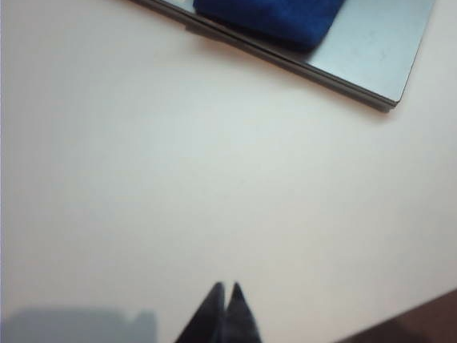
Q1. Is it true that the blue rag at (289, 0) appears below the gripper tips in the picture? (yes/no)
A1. No.

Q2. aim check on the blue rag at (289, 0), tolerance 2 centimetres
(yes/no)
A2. No.

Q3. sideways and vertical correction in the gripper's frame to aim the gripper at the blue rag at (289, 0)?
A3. 3.1 centimetres right / 3.8 centimetres up.

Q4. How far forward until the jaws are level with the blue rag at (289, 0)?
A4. 29.9 centimetres.

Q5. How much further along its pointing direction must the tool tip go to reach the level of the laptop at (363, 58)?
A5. 28.6 centimetres.

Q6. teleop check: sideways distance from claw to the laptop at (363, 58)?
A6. 10.3 centimetres right.

